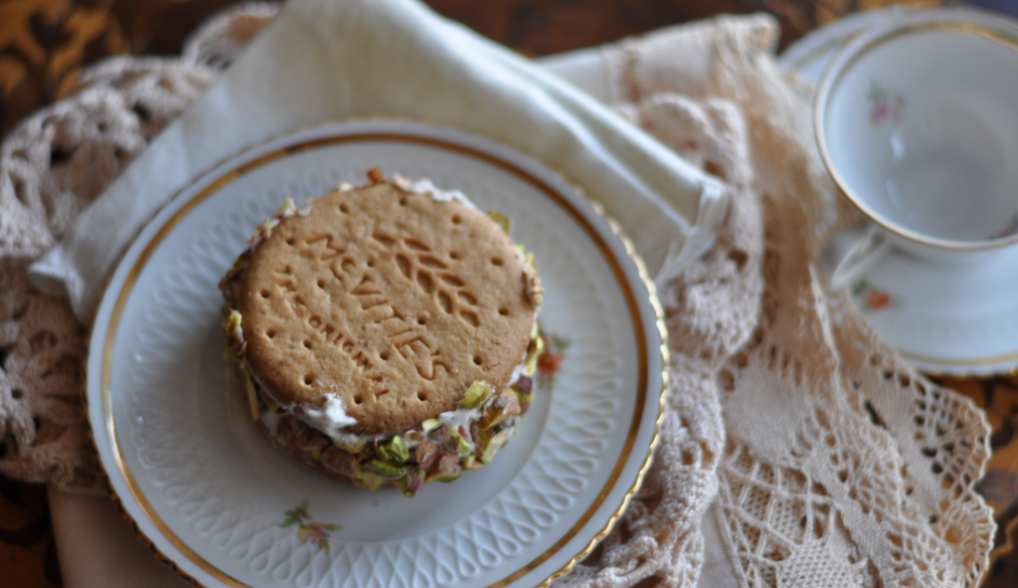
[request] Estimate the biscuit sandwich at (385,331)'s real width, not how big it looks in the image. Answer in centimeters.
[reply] To fit around the biscuit sandwich at (385,331), the fingers should spread 7.2 centimeters.
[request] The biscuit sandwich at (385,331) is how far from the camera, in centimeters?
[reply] Along the camera's viewing axis, the biscuit sandwich at (385,331) is 23.5 centimeters out.
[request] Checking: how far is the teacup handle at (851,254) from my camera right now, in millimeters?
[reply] From the viewpoint of this photo, the teacup handle at (851,254) is 265 millimeters away.
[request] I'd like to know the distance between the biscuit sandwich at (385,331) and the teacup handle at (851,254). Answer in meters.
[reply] The actual distance between the biscuit sandwich at (385,331) and the teacup handle at (851,254) is close to 0.124 meters.
